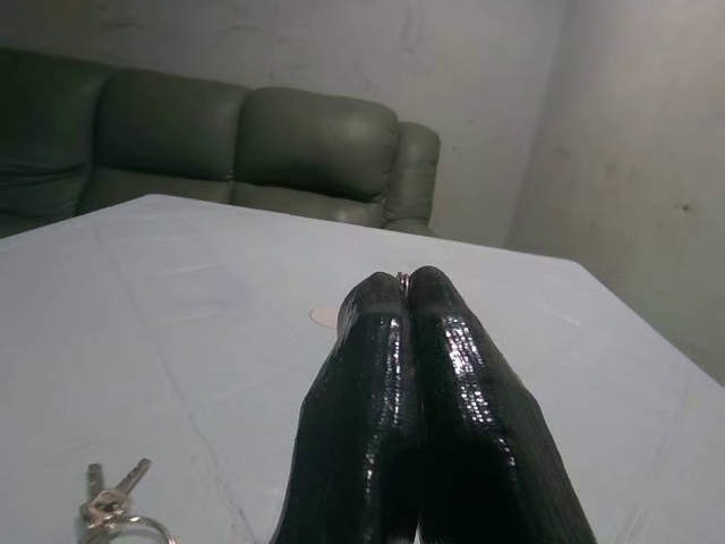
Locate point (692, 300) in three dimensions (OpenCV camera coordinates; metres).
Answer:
(0.597, 0.061, 0.819)

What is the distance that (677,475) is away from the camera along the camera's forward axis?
29.7 cm

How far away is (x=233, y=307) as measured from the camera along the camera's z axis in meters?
0.431

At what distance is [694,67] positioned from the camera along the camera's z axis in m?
0.904

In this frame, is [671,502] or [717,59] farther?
[717,59]

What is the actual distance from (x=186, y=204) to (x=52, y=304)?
45.7cm

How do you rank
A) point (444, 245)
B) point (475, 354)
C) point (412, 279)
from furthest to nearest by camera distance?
point (444, 245), point (412, 279), point (475, 354)

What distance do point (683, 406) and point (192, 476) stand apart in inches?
15.34

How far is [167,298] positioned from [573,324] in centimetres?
43.6

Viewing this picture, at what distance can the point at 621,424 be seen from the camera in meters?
0.345

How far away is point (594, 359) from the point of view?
44.6 cm

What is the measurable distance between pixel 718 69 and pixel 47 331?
1099 millimetres

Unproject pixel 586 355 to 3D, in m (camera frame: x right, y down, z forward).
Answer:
(0.223, 0.087, 0.451)

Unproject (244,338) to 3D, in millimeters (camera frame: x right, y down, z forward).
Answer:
(-95, 59, 380)

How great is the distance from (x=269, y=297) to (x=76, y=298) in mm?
168

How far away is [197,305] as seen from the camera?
0.424 meters

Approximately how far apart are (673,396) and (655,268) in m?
0.621

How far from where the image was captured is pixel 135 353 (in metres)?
0.333

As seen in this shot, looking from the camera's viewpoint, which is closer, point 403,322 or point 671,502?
point 403,322

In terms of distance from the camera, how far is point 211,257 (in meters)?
0.553

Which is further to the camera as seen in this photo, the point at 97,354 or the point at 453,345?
the point at 97,354

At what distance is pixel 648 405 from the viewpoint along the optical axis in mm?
379

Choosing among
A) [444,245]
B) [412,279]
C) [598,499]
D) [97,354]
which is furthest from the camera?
[444,245]
